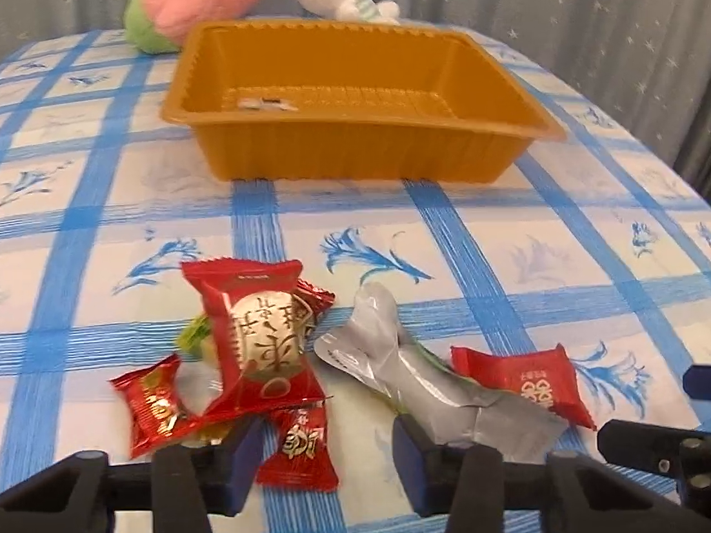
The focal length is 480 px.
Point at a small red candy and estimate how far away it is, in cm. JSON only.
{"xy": [300, 446], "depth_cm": 17.2}
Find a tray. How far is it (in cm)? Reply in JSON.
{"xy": [354, 156], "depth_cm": 30.8}
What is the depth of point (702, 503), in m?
0.101
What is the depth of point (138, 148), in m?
0.343
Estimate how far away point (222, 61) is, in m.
0.397
